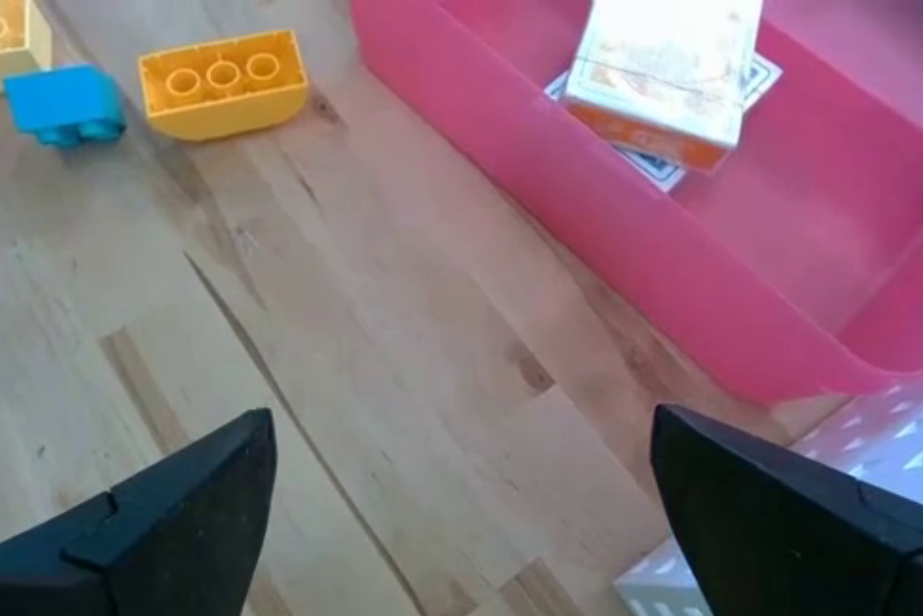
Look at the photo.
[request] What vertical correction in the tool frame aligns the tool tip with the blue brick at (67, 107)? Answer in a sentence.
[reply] Go 2.2 inches up.
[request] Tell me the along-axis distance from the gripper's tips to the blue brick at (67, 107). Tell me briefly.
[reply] Estimated 5.9 inches.
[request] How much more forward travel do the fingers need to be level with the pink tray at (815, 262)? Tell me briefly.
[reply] Still 6.0 inches.
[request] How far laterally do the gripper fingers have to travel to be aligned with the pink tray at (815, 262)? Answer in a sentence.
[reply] That's 6.0 inches right.
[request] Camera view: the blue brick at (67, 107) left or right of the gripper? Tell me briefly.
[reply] Going by the photo, left.
